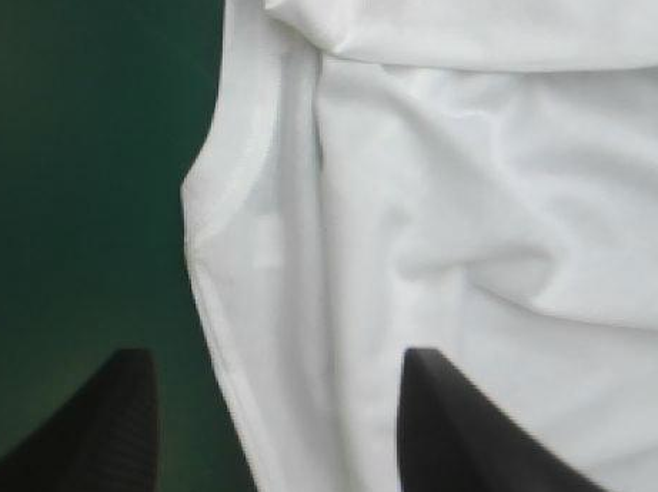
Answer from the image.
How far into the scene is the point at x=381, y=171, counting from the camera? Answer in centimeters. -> 28.0 centimeters
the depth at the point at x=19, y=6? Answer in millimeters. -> 297 millimeters
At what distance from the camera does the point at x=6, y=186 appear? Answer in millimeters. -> 299 millimeters
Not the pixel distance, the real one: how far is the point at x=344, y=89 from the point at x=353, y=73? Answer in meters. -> 0.007 meters
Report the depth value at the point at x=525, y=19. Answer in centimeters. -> 27.5 centimeters
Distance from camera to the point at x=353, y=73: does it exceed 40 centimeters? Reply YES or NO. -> NO
